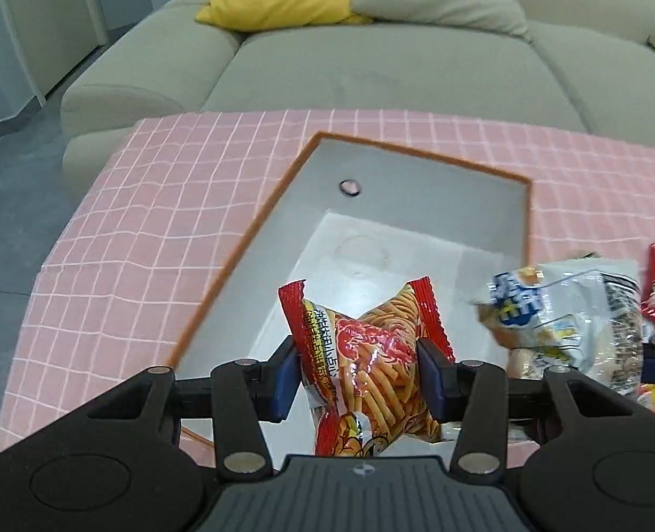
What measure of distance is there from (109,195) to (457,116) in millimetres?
533

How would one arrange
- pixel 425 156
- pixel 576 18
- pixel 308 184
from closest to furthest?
1. pixel 425 156
2. pixel 308 184
3. pixel 576 18

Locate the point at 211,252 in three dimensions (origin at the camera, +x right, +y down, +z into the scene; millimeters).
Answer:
(-129, -15, 431)

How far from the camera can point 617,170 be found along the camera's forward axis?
0.478m

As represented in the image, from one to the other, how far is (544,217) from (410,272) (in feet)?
0.628

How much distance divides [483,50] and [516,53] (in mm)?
85

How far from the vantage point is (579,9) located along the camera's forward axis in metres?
0.847

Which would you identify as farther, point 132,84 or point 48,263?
point 132,84

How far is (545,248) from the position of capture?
40.4 cm

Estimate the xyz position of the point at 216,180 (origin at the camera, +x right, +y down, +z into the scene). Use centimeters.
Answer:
(-14.6, -11.1, 50.3)

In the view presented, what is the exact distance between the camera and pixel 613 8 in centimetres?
82.0

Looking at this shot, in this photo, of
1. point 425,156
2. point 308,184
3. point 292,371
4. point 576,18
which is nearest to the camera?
point 292,371

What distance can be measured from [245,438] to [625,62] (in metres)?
1.159

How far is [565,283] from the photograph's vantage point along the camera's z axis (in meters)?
0.148

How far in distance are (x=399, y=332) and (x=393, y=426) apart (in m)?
0.035

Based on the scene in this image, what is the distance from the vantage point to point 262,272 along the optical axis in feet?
1.117

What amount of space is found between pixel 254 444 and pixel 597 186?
1.870 ft

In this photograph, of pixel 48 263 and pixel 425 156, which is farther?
pixel 48 263

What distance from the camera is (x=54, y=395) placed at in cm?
33.6

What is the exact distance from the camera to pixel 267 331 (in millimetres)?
371

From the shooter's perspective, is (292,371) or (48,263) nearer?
(292,371)

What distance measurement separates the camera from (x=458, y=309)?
368mm

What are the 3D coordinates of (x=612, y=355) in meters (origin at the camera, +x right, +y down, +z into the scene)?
(0.112, 0.037, 0.126)
